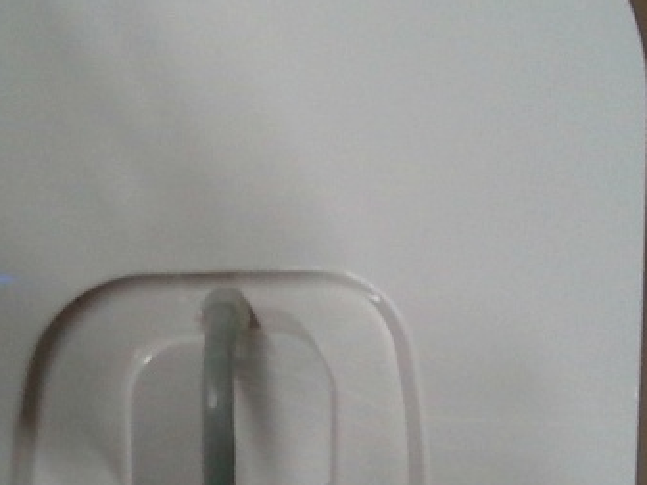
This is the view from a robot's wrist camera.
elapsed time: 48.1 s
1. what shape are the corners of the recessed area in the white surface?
rounded
2. From where this photo was taken, how far away is the surface at (277, 415)?
17.9 cm
3. Which is further into the scene, the thin handle near (217, 416) or the surface at (519, 361)?
the surface at (519, 361)
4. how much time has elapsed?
48.1 s
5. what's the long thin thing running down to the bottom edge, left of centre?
a grey bar, maybe a handle
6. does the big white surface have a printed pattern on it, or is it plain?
it's plain, with just some soft shading and faint reflections.
